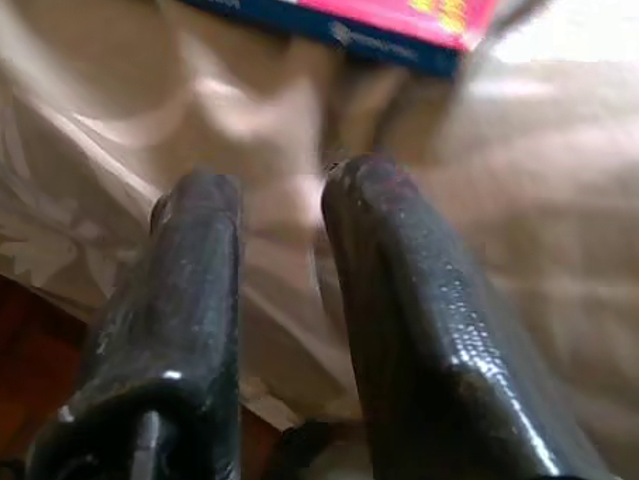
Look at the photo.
Pixel (476, 228) and pixel (49, 113): which of them is farther from the lens? Use a full sentence.
=> Checking pixel (476, 228) against pixel (49, 113), the farther from the camera turns out to be pixel (49, 113).
which one is more distant pixel (403, 51) or pixel (231, 418)
Use a full sentence.
=> Between pixel (403, 51) and pixel (231, 418), the object deeper in the scene is pixel (403, 51).
How far does pixel (106, 107) lie from the point of view of this shot? Answer in mm. Use a full sentence.
=> Along the camera's viewing axis, pixel (106, 107) is 170 mm out.
From the viewpoint of this shot, is pixel (494, 224) under 70 mm away?
=> No.
